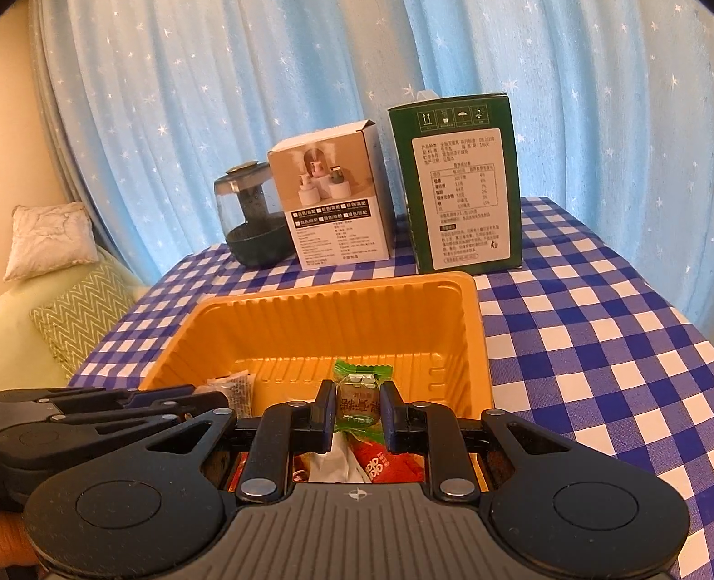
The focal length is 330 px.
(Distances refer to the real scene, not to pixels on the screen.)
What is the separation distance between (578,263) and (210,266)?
2.052 ft

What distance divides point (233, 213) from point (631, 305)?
0.572 metres

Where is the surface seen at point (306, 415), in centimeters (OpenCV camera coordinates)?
(-1.5, 3.8, 9.7)

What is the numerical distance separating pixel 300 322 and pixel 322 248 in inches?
7.71

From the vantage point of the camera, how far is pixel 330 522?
46 mm

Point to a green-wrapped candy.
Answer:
(361, 398)

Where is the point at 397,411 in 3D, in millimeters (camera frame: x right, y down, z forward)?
(13, 37, 99)

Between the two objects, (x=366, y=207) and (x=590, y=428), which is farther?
(x=366, y=207)

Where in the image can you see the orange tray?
(467, 339)

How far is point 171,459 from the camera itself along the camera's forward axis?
5.8 cm

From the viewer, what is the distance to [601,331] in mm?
258

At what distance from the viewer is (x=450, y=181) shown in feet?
1.089

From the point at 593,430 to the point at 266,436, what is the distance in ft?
0.768

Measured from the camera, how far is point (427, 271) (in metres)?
0.389

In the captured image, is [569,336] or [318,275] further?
[318,275]

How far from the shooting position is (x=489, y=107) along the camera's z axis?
287 millimetres

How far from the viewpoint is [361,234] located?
1.517 feet

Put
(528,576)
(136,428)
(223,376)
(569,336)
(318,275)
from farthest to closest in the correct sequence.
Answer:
(318,275) → (223,376) → (569,336) → (136,428) → (528,576)

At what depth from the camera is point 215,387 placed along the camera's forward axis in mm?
283
